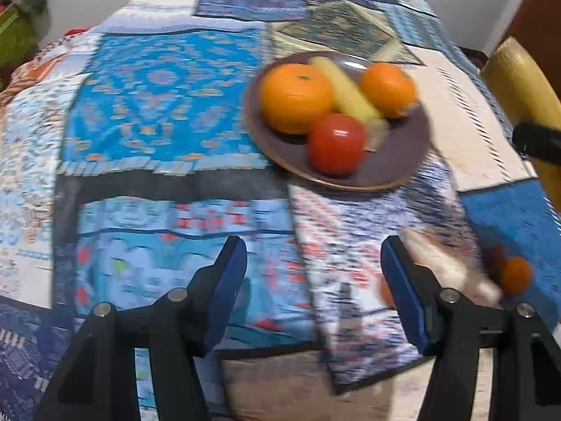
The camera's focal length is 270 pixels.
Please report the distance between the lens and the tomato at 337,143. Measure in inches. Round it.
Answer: 8 in.
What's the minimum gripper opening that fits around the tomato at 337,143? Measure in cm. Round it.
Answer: Somewhere near 4 cm.
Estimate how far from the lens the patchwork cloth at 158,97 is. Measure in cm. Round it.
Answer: Approximately 24 cm.
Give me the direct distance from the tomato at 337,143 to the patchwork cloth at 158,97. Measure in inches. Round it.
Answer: Roughly 7 in.
